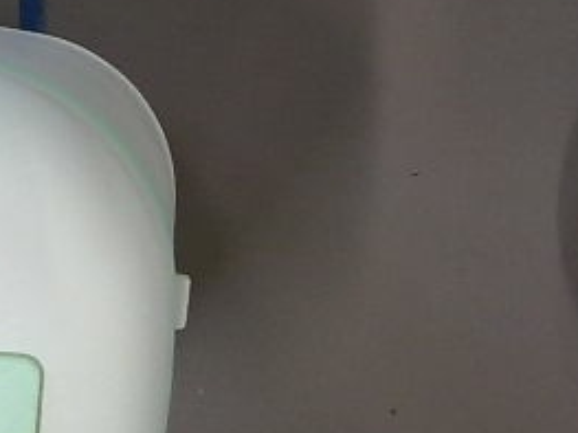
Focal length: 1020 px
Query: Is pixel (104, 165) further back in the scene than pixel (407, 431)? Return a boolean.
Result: false
